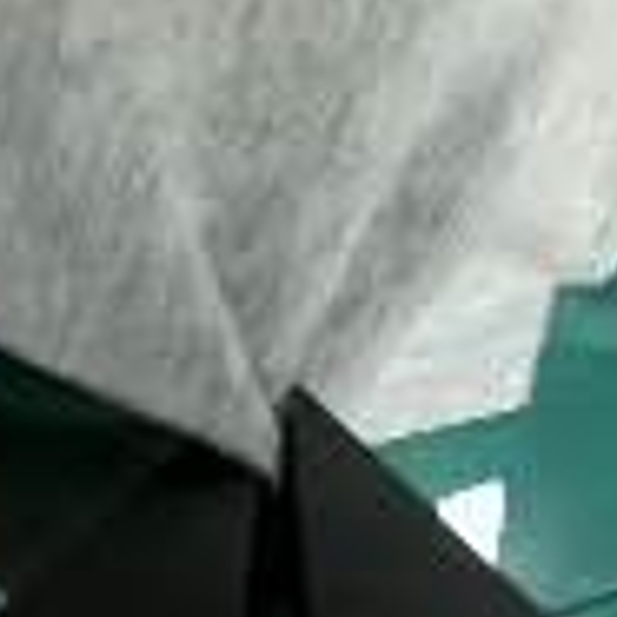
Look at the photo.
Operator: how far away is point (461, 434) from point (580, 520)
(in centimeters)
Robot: It comes to 5.4 cm.
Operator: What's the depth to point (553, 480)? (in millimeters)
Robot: I'd say 366 mm.
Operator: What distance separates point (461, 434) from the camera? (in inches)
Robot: Depth: 13.4 in.
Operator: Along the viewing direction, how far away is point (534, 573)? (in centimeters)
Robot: I'd say 37.8 cm.
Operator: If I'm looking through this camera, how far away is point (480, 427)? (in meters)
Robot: It's 0.344 m away.
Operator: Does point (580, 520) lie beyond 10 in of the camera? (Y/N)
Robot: Y
